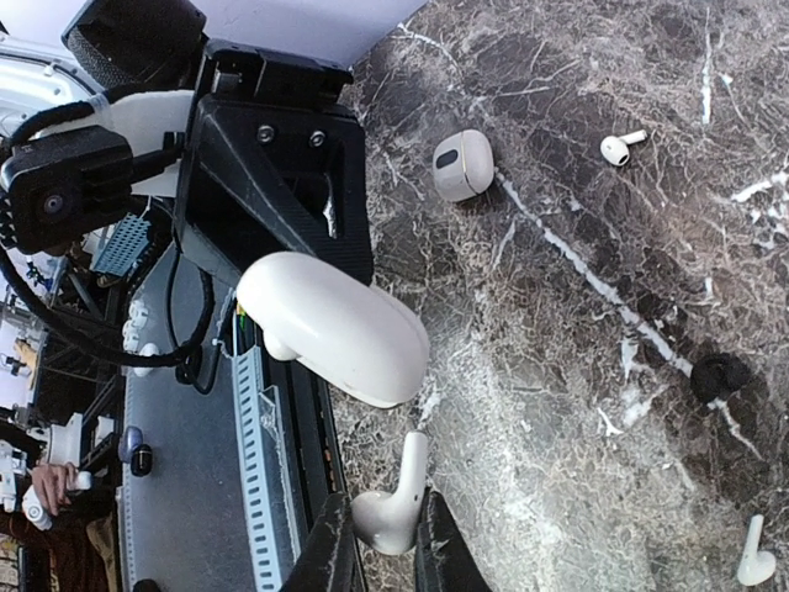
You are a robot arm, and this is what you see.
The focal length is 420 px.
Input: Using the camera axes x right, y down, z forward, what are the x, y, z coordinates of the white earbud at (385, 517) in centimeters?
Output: (0.1, 4.7, 8.3)
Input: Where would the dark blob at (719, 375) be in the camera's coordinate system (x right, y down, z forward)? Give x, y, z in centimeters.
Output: (15.7, 3.6, 15.1)
